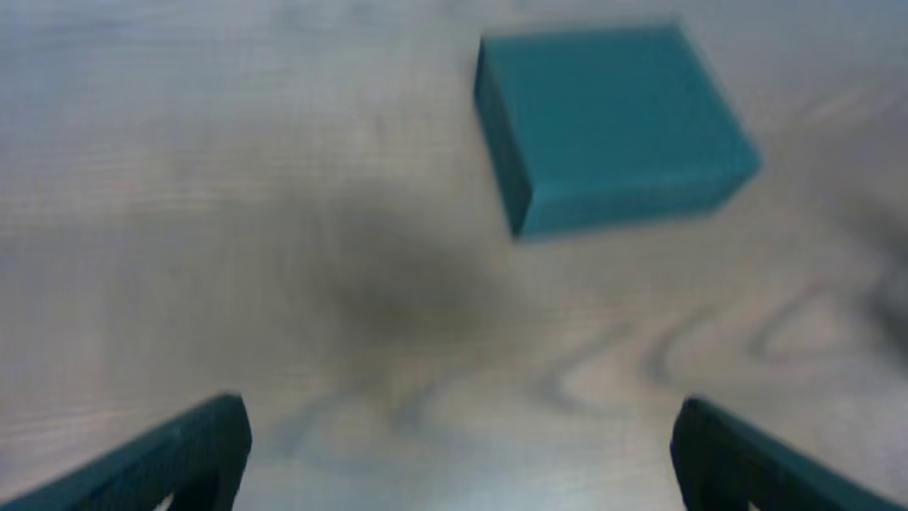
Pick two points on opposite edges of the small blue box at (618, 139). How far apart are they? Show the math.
Real size ≈ 18.4 cm
Endpoints: (603, 29), (629, 221)
Size in the image = √((629 − 603)² + (221 − 29)²) = 194 px
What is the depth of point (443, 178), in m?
0.45
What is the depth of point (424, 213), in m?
0.43
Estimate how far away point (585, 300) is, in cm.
40.4
